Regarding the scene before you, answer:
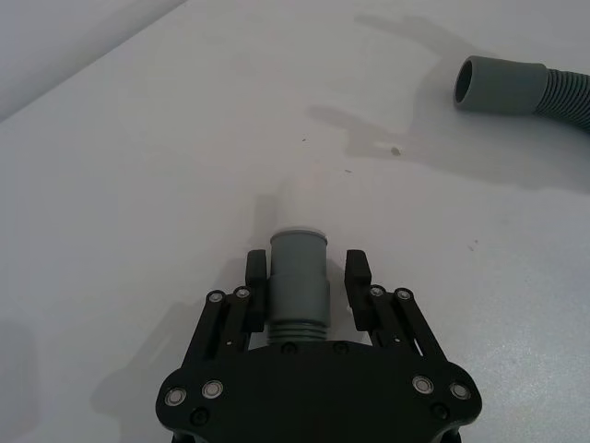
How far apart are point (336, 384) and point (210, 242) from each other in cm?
9.6

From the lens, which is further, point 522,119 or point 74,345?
point 522,119

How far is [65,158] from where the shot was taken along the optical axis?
0.173 metres

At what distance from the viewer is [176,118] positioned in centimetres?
19.6

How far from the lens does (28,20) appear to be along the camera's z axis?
204 mm

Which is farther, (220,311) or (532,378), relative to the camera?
(532,378)

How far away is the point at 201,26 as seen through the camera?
0.755 feet

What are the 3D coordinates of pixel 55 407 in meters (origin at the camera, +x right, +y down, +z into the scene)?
(-0.088, 0.068, 0.132)

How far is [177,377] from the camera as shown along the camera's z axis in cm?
9.9

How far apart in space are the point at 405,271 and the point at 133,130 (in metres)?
0.158

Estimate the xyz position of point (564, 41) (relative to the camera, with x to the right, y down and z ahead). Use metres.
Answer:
(0.233, -0.155, 0.309)

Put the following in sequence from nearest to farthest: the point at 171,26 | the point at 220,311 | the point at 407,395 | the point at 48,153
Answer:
the point at 407,395 → the point at 220,311 → the point at 48,153 → the point at 171,26

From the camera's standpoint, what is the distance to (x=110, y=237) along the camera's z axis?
16.2cm

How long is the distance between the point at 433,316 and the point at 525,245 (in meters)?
0.080

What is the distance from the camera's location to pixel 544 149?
0.812 feet

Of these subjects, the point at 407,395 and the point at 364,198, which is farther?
the point at 364,198

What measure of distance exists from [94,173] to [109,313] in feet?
0.223

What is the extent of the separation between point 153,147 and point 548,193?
24.0 cm

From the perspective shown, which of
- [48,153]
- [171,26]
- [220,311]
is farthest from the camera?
[171,26]

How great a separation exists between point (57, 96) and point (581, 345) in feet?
0.998

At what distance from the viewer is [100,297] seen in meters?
0.151

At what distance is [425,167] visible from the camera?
0.718 ft

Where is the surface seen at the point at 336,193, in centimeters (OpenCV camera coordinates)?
(2.3, -1.6, 19.7)
